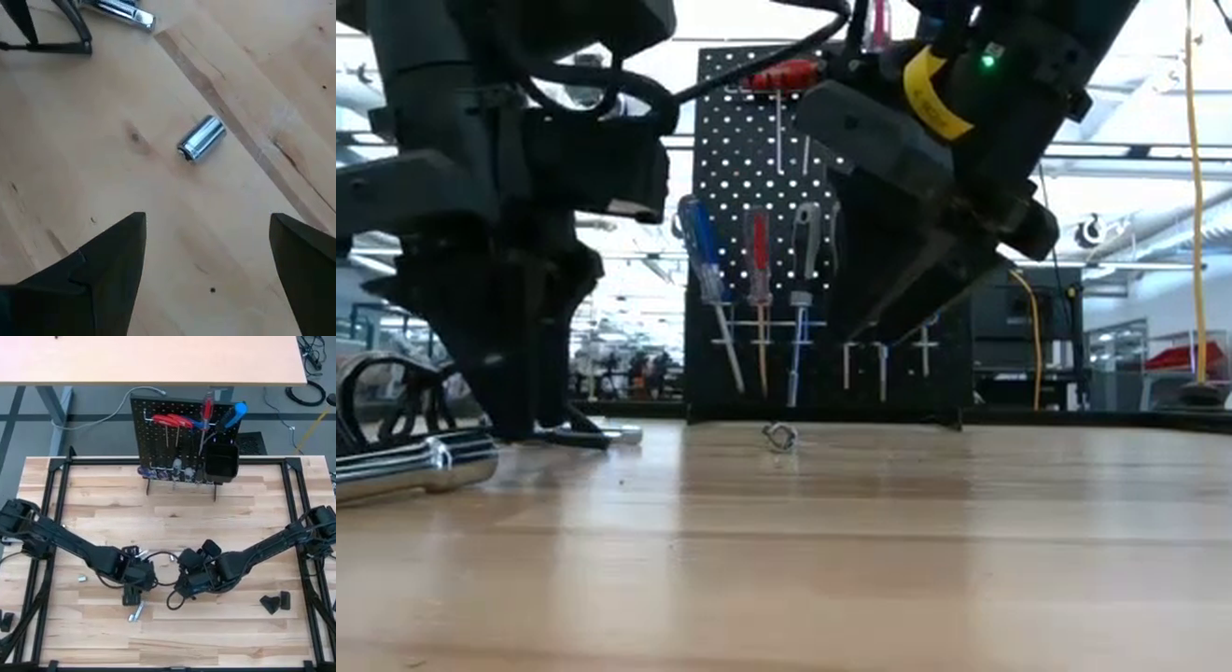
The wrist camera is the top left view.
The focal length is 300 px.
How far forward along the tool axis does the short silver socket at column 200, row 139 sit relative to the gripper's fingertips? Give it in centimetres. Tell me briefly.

About 6.7 cm along the axis.

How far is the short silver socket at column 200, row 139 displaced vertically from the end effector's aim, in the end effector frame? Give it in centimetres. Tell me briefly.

Should be 1.2 cm up.

